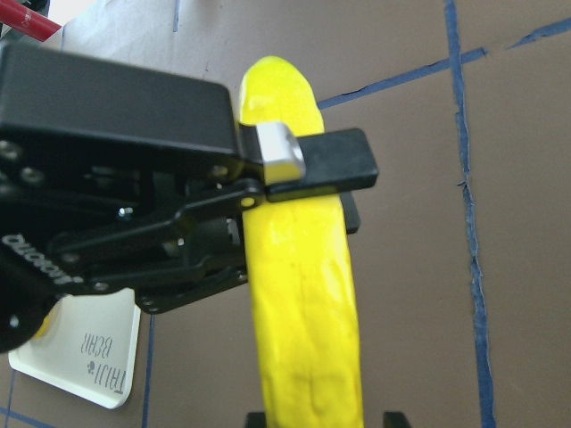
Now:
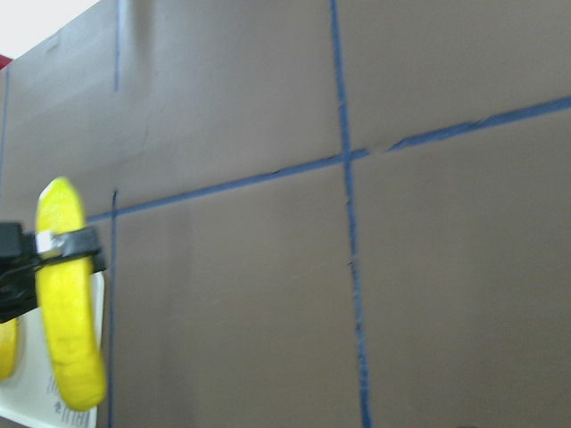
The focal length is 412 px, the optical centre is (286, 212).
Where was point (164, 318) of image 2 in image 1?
hidden
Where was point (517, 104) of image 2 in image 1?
out of view
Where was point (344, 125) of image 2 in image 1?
[453, 25]
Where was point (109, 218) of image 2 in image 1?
hidden
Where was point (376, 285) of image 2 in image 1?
[495, 208]
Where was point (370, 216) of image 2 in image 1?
[488, 125]
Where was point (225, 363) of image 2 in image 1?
hidden
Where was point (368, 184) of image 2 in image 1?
[486, 88]
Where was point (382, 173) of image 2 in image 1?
[505, 73]
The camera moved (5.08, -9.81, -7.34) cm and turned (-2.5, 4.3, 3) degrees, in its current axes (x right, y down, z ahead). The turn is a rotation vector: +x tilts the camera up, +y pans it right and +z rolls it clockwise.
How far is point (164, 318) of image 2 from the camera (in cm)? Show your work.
Match in image 1: hidden, so can't triangulate
Estimated depth ≈ 56.3 cm
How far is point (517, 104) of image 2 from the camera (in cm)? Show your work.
Match in image 1: out of view, so can't triangulate
Estimated depth ≈ 36.0 cm
